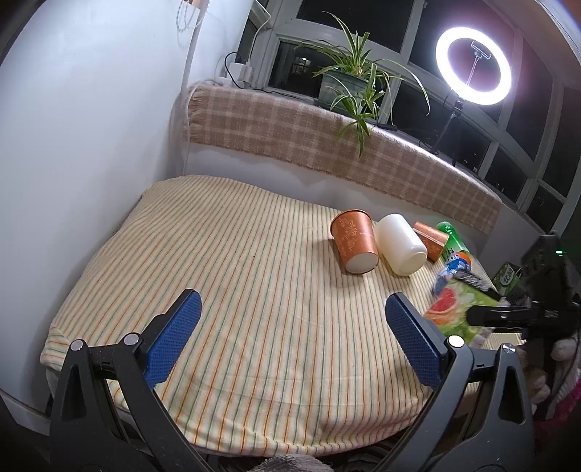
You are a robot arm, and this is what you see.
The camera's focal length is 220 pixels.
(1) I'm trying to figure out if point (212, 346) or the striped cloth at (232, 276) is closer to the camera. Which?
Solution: point (212, 346)
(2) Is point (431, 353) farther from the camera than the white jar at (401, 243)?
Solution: no
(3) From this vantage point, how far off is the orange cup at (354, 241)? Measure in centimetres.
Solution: about 31.2 centimetres
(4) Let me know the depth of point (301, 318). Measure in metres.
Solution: about 0.244 metres
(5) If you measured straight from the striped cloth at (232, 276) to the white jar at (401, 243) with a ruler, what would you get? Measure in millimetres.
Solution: about 264 millimetres
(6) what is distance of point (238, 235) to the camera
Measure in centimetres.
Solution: about 33.2 centimetres
